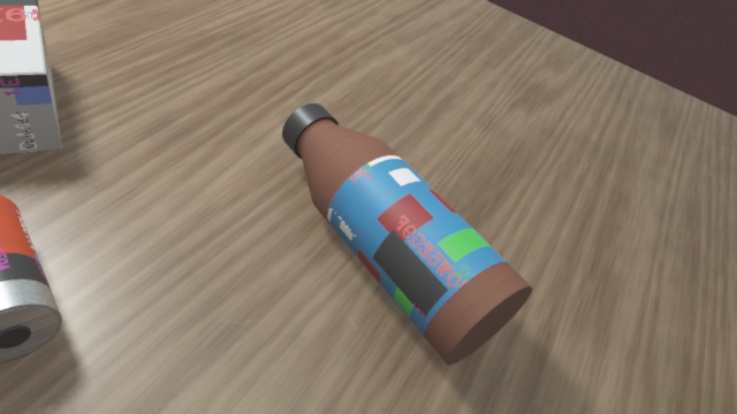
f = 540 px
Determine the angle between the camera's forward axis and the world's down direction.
about 47°
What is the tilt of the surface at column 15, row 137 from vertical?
about 0°
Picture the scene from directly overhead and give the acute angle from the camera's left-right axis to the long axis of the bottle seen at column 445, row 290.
about 52°
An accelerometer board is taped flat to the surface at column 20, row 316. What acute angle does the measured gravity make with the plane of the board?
about 0°
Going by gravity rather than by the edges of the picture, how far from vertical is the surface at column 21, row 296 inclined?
about 66°
